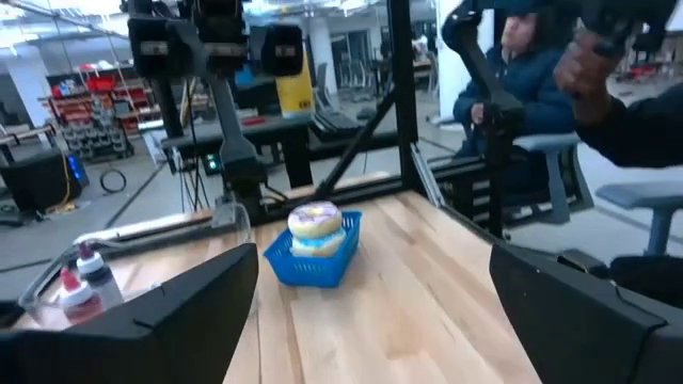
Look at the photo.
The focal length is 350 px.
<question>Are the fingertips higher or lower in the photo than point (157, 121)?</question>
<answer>Lower</answer>
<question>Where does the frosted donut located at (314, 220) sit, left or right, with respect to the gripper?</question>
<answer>Left</answer>
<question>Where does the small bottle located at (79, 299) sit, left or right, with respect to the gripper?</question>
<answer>Left</answer>
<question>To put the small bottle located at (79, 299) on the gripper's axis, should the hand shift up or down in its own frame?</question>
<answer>Down</answer>
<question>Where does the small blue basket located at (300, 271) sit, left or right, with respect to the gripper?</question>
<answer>Left</answer>
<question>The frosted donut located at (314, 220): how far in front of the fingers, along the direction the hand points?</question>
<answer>About 35.8 cm</answer>
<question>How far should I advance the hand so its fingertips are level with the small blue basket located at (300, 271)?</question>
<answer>About 32.5 cm</answer>
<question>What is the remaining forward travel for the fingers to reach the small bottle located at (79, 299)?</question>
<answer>About 22.3 cm</answer>
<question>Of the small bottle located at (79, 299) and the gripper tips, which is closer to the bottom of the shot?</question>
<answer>The small bottle located at (79, 299)</answer>
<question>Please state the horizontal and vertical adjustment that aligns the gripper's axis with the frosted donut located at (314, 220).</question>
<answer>5.5 cm to the left, then 14.8 cm down</answer>
